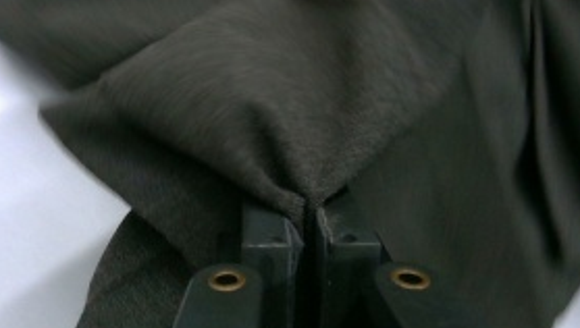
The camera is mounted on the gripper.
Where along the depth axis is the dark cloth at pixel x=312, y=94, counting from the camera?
around 11.5 cm
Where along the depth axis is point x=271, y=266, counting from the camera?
around 7.9 cm
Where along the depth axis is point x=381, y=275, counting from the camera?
around 7.3 cm
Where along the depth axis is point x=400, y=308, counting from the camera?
around 6.5 cm
